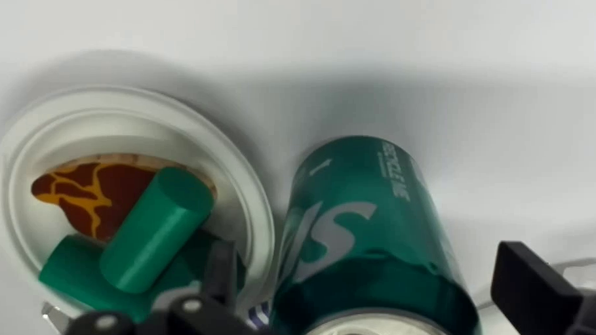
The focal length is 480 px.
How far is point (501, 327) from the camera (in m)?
0.264
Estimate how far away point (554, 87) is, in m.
0.213
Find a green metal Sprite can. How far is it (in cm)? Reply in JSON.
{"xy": [372, 297], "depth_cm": 12.9}
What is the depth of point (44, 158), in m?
0.242
